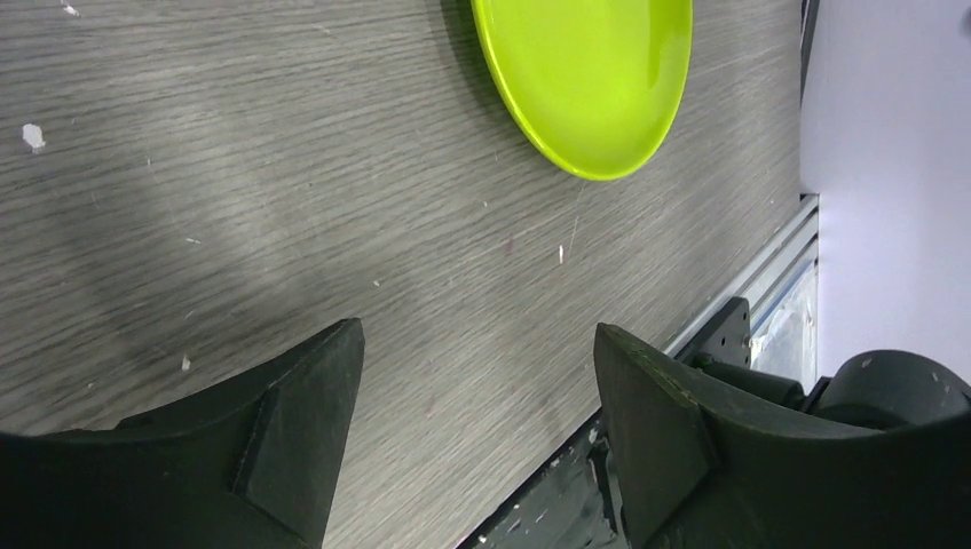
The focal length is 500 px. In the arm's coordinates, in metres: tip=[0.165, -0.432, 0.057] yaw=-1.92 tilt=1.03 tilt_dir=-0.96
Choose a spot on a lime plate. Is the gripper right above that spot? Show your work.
Lime plate: pixel (587, 57)
Going straight down, the gripper lands at: (399, 319)
Gap right in the image ≈ 0.099 m
Gap up in the image ≈ 0.112 m
Image right, in the arm's axes = (cos(yaw), sin(yaw)) = (cos(-1.92), sin(-1.92)) = (-0.342, -0.940)
Image up, in the arm's axes = (-sin(yaw), cos(yaw)) = (0.940, -0.342)
Move = gap right * image right + gap up * image up = 0.099 * (-0.342, -0.940) + 0.112 * (0.940, -0.342) = (0.071, -0.131) m
Goal = tip + move = (0.165, -0.432) + (0.071, -0.131) = (0.236, -0.563) m
Length of the move = sqrt(0.071^2 + (-0.131)^2) = 0.149 m
Lined up (within 0.02 m)? 0.149 >= 0.02, so no
